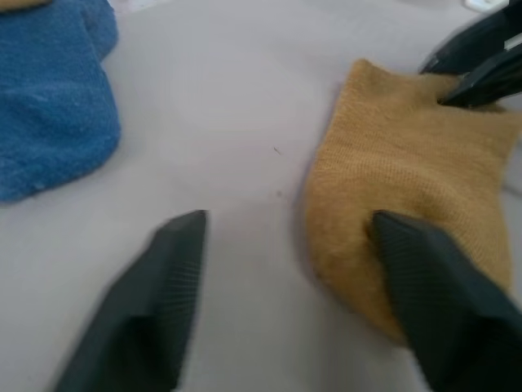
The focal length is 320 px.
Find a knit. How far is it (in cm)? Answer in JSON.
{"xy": [401, 153], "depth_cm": 13.8}
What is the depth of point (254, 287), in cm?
9.3
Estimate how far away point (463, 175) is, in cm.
13.1
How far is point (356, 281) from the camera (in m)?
0.095
